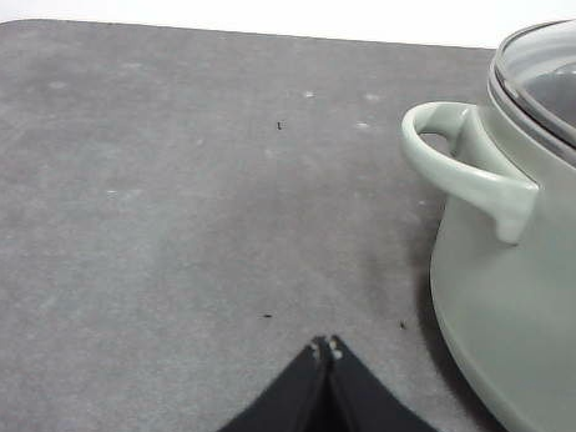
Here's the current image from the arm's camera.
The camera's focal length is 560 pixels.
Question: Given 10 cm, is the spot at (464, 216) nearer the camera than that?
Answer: Nope.

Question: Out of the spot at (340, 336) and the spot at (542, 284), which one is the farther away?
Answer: The spot at (340, 336).

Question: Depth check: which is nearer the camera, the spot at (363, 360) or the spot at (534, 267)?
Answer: The spot at (534, 267).

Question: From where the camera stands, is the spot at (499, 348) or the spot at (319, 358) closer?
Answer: The spot at (319, 358).

